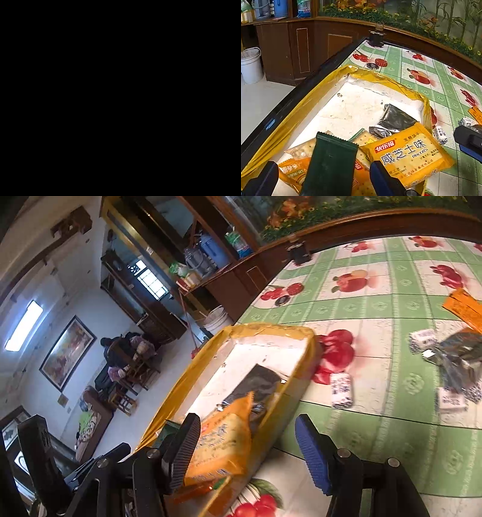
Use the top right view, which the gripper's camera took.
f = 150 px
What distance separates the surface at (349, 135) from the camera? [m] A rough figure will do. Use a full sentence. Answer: From the viewpoint of this photo, the surface at (349, 135) is 0.23 m away.
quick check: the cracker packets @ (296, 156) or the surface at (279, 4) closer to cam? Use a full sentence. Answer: Out of the cracker packets @ (296, 156) and the surface at (279, 4), closest to the camera is the cracker packets @ (296, 156).
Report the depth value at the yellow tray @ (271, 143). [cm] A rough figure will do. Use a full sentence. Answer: The yellow tray @ (271, 143) appears at a camera distance of 15 cm.
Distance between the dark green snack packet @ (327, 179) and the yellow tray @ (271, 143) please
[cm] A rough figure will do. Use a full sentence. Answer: Measured point to point, the dark green snack packet @ (327, 179) and the yellow tray @ (271, 143) are 8 cm apart.
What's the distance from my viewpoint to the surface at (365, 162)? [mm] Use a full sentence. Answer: The camera sees the surface at (365, 162) at a depth of 174 mm.
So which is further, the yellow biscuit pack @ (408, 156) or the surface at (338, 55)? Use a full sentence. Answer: Between the yellow biscuit pack @ (408, 156) and the surface at (338, 55), the object deeper in the scene is the surface at (338, 55).
